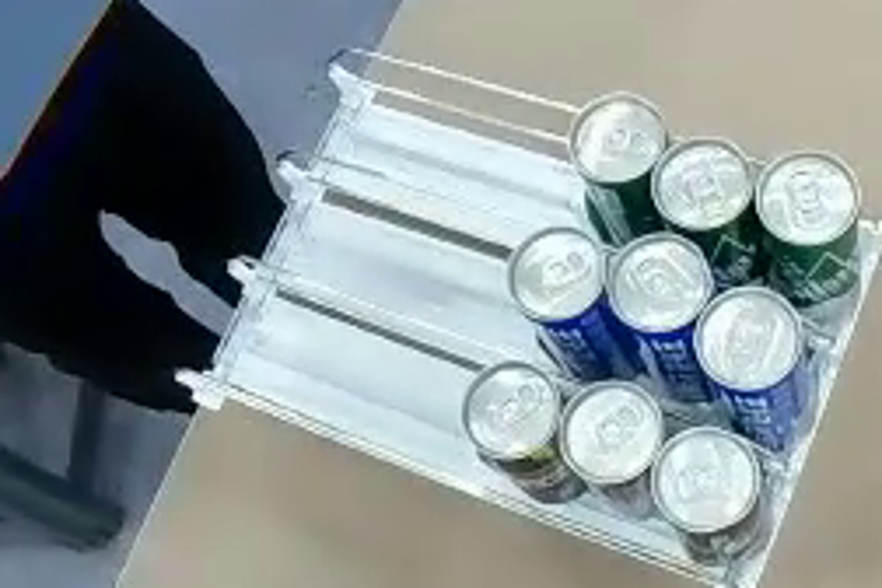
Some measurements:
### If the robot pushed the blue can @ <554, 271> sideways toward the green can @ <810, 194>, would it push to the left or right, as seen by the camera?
right

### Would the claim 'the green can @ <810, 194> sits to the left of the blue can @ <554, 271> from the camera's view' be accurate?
no

